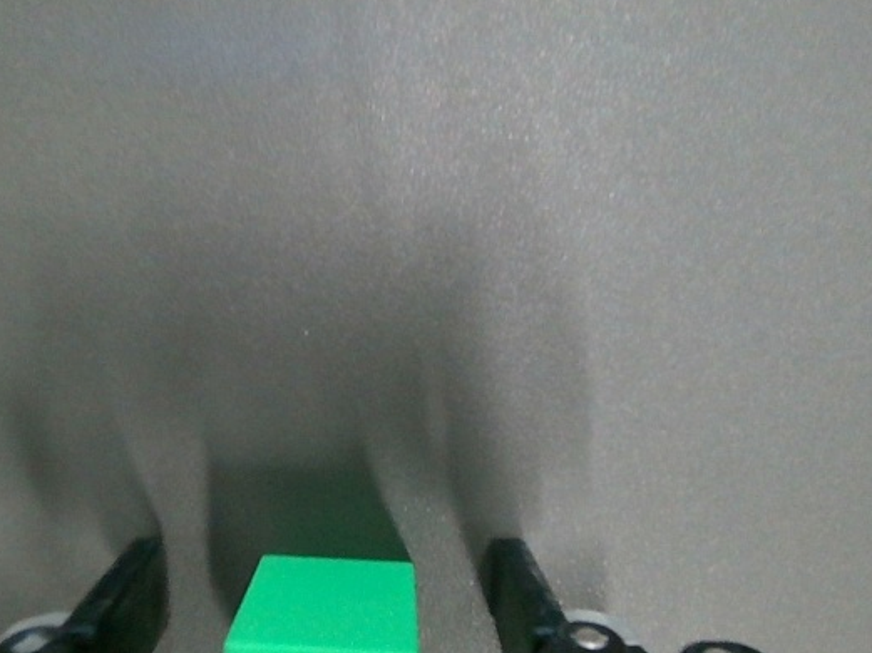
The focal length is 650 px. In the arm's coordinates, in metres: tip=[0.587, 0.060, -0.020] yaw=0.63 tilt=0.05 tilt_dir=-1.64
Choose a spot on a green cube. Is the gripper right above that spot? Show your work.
Green cube: pixel (322, 642)
Going straight down, the gripper lands at: (329, 589)
Error right in the picture ≈ 0.004 m
Error up in the picture ≈ 0.016 m, after correcting for the viewing angle (in raw pixels, the point is below the landing spot)
Picture right, in the arm's axes = (cos(yaw), sin(yaw)) = (cos(0.63), sin(0.63)) = (0.808, 0.589)
Picture up, in the arm's axes = (-sin(yaw), cos(yaw)) = (-0.589, 0.808)
Move = error right * picture right + error up * picture up = 0.004 * (0.808, 0.589) + 0.016 * (-0.589, 0.808) = (-0.006, 0.015) m
Goal = tip + move = (0.587, 0.060) + (-0.006, 0.015) = (0.581, 0.075) m
Distance to move = sqrt((-0.006)^2 + 0.015^2) = 0.016 m
Lined up (within 0.02 m)? 0.016 < 0.02, so yes
